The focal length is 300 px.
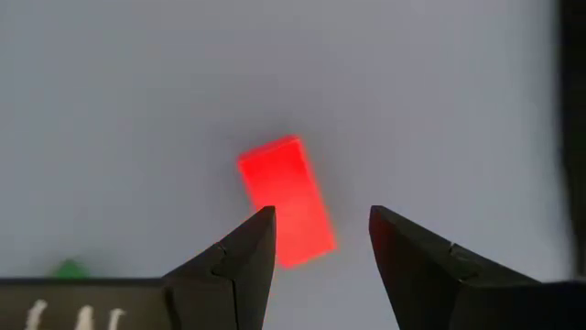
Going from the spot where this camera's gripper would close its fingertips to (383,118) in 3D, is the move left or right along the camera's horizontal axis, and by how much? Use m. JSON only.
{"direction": "right", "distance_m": 0.032}

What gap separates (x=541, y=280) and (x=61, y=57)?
27.7cm

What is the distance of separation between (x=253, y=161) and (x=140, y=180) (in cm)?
5.3

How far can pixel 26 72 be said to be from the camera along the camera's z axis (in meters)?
0.111

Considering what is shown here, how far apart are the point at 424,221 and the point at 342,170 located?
56 millimetres

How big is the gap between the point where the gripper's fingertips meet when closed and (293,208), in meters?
0.017

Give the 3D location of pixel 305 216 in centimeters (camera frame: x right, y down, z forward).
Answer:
(0.5, 2.1, 12.4)

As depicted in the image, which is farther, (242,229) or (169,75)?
(169,75)

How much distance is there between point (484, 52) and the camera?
0.460ft

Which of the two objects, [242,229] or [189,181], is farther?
[189,181]

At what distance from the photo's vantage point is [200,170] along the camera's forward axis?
13.2 cm

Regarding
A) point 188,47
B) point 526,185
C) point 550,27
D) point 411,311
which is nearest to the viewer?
point 411,311

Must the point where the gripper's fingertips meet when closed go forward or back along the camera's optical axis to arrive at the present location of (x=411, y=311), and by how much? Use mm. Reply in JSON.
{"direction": "back", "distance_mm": 33}

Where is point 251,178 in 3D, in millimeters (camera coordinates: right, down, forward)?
(-17, 5, 117)

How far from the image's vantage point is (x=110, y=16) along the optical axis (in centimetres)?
11.1

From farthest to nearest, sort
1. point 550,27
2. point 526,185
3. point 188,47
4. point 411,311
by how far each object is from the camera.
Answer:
point 526,185, point 550,27, point 188,47, point 411,311

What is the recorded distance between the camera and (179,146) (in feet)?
0.418

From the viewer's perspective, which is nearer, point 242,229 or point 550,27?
point 242,229

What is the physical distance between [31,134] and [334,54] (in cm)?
12.8

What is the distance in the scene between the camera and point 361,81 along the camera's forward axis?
134 mm

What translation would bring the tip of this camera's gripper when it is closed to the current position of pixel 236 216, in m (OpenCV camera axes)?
(-0.037, 0.005, 0.031)

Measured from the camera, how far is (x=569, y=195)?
17.0 cm

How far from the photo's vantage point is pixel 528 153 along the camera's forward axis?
15.9 centimetres

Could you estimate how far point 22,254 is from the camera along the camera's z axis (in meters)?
0.128

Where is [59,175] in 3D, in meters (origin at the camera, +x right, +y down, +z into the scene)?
(-0.097, 0.004, 0.122)

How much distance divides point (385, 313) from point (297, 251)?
0.271 feet

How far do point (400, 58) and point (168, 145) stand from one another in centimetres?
11.0
